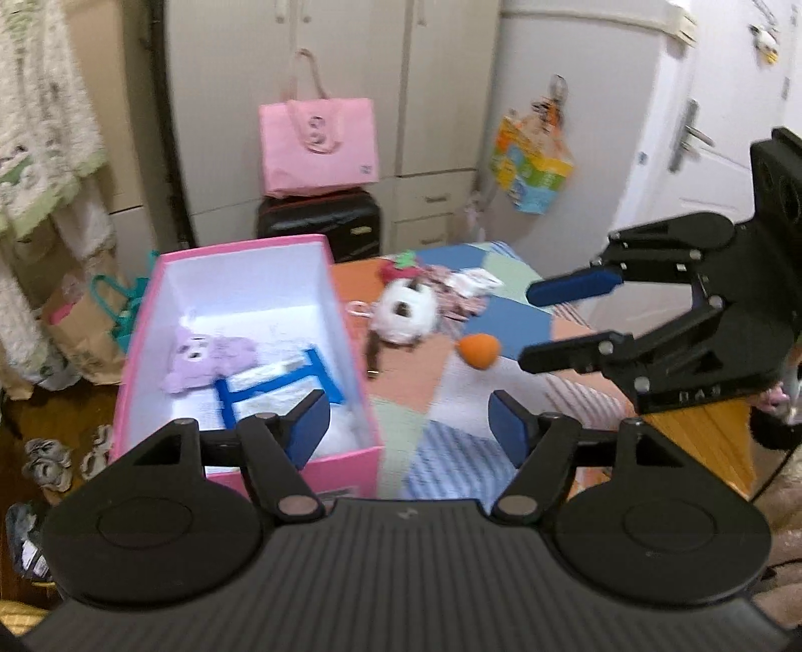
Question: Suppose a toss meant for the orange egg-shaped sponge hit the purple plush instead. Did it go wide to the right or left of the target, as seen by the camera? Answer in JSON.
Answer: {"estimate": "left"}

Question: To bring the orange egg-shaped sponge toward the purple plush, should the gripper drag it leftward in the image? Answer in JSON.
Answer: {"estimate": "yes"}

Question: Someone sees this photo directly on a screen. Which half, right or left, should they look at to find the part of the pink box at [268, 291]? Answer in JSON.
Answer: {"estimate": "left"}

